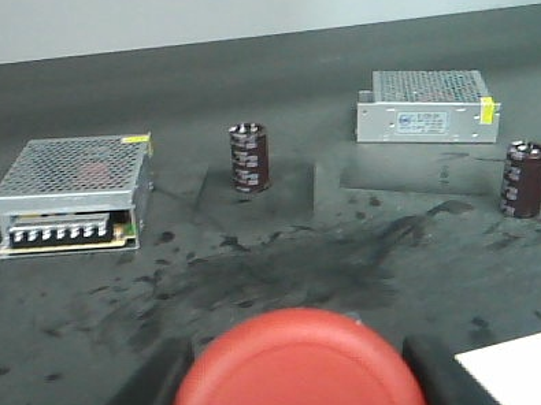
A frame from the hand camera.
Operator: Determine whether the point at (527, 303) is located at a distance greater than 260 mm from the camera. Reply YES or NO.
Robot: YES.
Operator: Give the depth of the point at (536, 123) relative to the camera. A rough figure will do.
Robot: 661 mm.
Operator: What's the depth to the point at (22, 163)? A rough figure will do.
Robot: 536 mm.
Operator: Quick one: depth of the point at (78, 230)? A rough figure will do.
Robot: 481 mm.
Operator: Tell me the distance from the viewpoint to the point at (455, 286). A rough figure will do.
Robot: 428 mm.
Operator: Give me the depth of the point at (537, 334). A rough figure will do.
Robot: 383 mm.
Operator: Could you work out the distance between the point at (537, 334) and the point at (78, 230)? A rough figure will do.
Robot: 309 mm.
